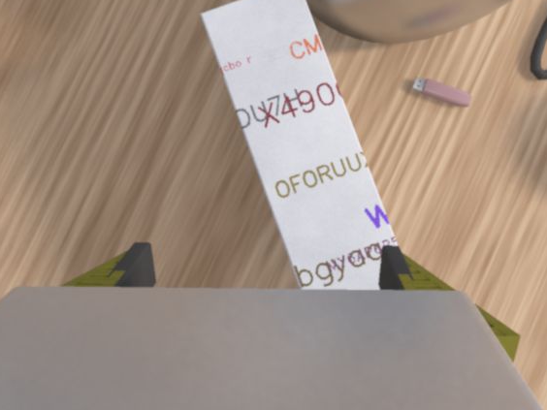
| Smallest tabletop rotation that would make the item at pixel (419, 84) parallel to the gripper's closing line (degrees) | 19 |
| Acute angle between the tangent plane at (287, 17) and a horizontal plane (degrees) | 0 |
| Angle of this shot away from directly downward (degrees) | 5 |
